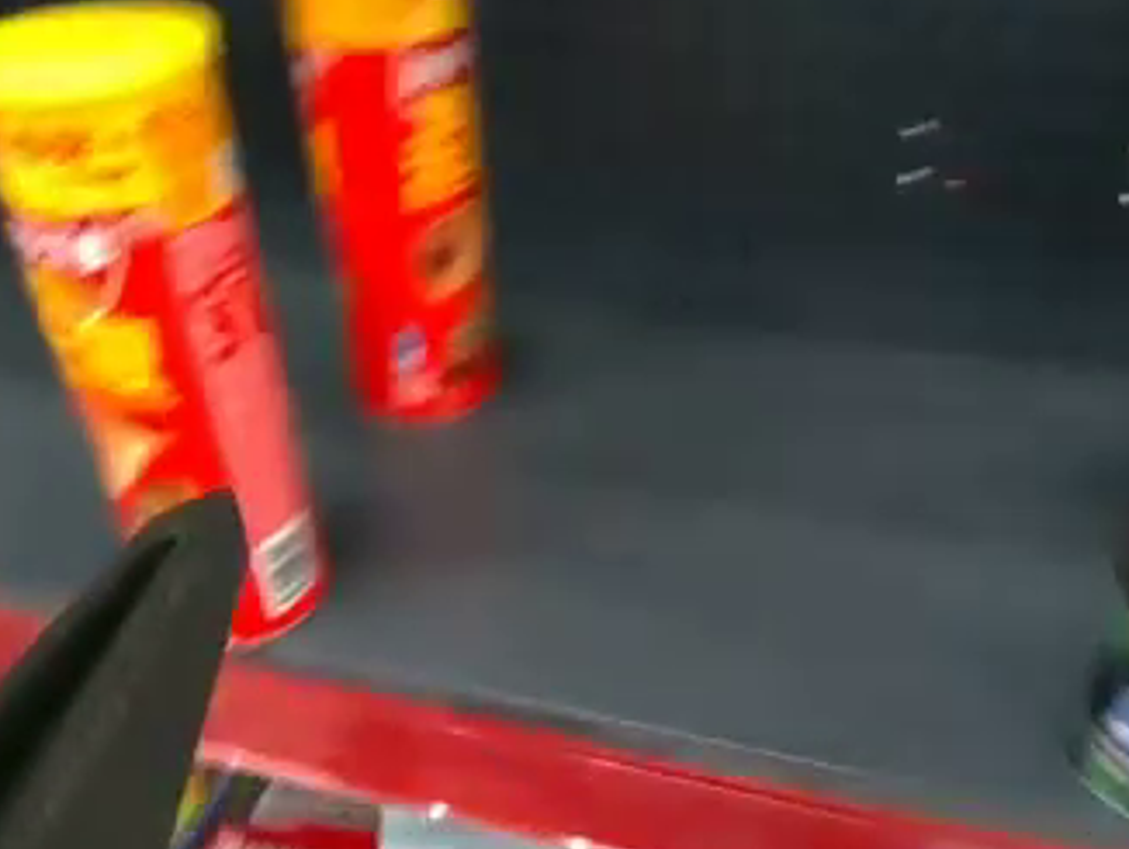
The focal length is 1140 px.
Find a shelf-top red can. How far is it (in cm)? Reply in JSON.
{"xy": [372, 8], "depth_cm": 41.7}
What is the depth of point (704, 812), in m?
0.38
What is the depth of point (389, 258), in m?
0.48
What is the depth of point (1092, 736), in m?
0.36
